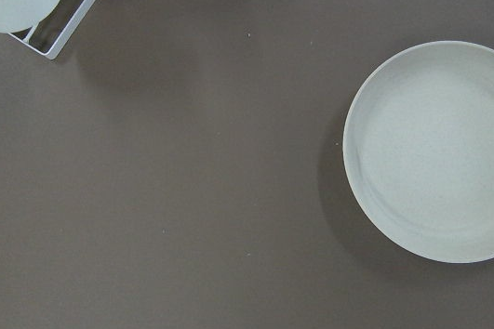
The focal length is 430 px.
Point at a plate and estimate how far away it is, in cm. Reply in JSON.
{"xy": [449, 132], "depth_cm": 40.6}
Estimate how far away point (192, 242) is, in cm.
39.9
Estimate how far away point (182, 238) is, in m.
0.399
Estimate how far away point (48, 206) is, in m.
0.400
